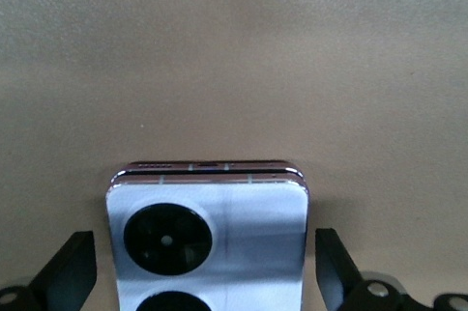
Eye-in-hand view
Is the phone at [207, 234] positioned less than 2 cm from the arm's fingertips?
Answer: nope
